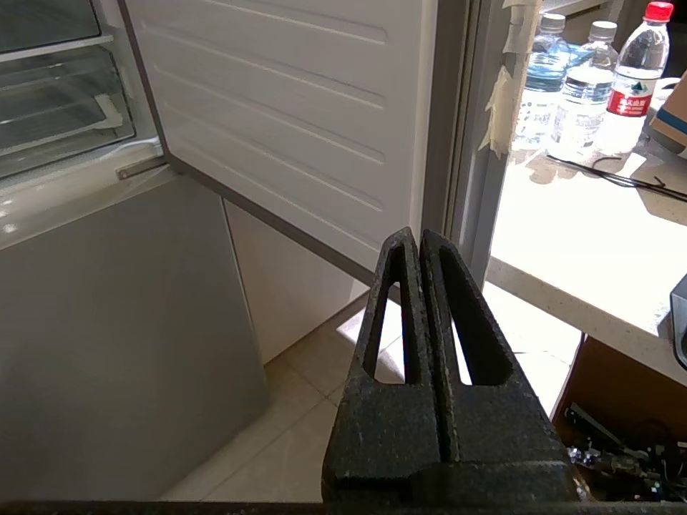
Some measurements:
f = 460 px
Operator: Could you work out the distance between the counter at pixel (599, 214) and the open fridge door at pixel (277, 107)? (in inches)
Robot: 15.8
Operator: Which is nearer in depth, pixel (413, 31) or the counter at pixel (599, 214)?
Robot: pixel (413, 31)
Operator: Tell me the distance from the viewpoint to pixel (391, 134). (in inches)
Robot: 15.3
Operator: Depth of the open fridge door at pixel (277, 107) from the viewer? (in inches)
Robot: 19.0
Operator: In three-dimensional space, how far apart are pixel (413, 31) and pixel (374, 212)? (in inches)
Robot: 6.8
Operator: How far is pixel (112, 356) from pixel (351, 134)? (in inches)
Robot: 25.4
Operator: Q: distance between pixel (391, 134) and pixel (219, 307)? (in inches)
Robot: 26.1
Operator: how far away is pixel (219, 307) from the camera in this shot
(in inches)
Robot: 37.4
